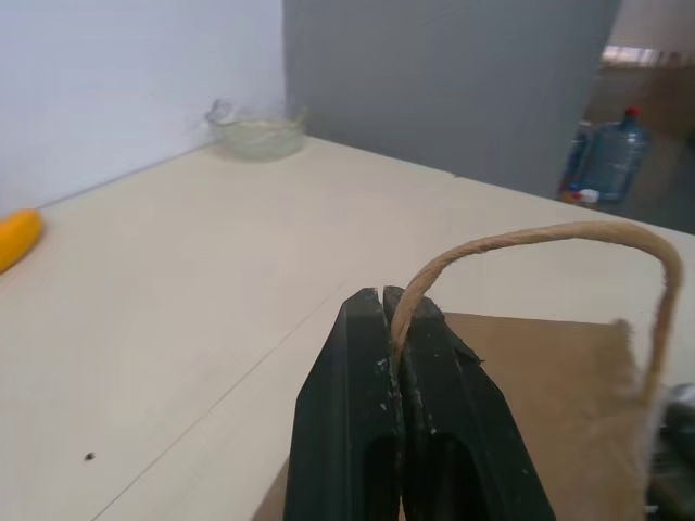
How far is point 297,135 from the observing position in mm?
741

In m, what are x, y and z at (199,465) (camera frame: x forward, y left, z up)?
(0.272, 0.094, -0.130)

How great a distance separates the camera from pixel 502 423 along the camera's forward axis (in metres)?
0.06

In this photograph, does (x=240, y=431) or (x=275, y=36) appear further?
(x=275, y=36)

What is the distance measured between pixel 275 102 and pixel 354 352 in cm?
92.0

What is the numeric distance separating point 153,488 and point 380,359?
0.26m

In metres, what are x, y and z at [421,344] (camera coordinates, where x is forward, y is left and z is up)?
(0.070, -0.012, -0.014)

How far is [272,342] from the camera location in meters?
0.36

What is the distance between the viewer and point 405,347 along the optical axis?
0.07 metres

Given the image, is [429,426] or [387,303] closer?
[429,426]

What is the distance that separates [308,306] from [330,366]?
13.44 inches

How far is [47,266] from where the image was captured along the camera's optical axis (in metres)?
0.44

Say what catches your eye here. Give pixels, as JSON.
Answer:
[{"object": "tan cord handle", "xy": [543, 236]}]

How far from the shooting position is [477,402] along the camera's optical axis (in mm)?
62

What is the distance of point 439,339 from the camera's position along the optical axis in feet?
0.23

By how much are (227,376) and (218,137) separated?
51.3 cm

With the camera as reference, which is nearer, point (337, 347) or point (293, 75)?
point (337, 347)

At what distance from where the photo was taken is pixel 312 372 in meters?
0.07
